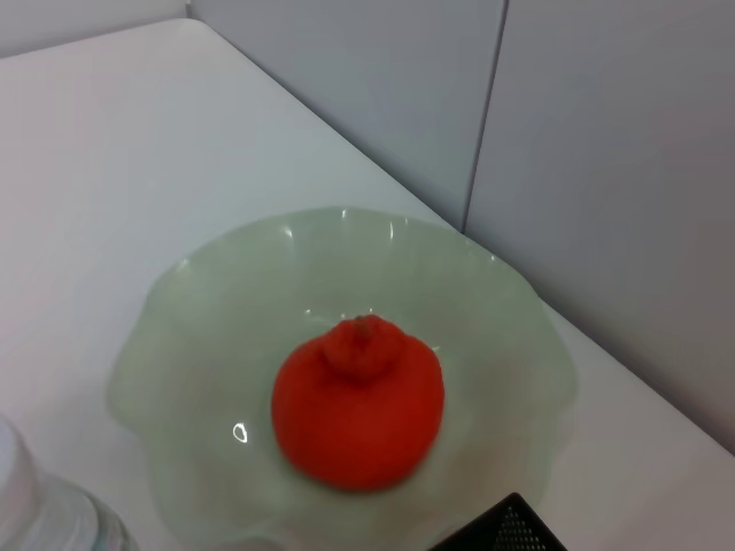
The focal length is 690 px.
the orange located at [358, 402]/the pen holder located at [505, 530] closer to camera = The pen holder.
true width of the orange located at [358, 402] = 8.1 centimetres.
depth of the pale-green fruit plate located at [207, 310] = 37.4 centimetres.
